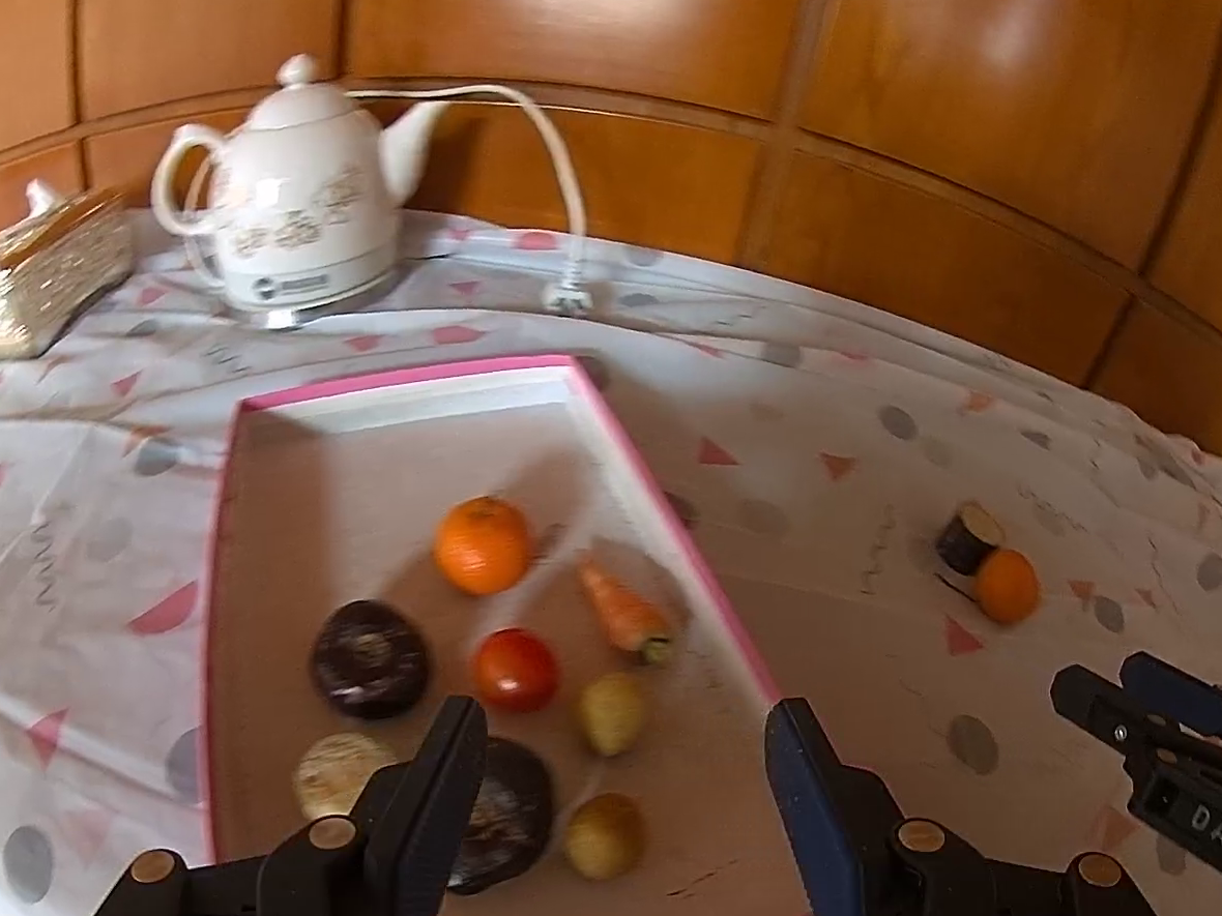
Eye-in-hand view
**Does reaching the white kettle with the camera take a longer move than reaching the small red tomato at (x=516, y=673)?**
Yes.

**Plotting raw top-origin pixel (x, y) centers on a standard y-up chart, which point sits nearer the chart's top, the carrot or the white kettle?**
The carrot.

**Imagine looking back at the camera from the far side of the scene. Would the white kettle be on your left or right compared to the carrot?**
Right.

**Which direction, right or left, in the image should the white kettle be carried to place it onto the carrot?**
Right.

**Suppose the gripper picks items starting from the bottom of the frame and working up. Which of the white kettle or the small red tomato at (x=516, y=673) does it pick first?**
The small red tomato.

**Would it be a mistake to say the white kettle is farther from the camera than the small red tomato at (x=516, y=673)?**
No.

